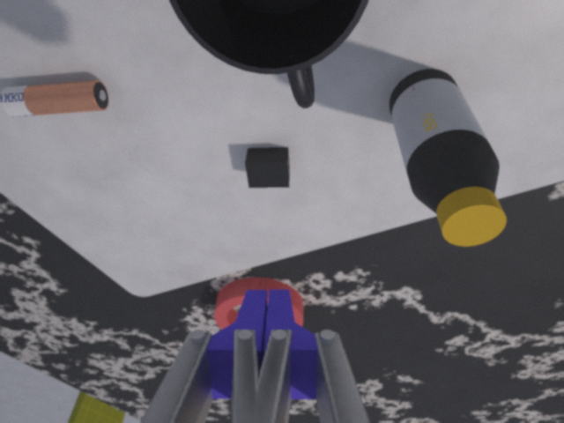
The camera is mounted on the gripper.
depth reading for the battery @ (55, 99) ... 280mm
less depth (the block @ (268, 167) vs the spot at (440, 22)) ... the spot at (440, 22)
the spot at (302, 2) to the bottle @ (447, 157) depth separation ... 33mm
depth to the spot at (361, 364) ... 590mm
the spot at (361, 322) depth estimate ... 509mm
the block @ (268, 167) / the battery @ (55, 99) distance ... 158mm
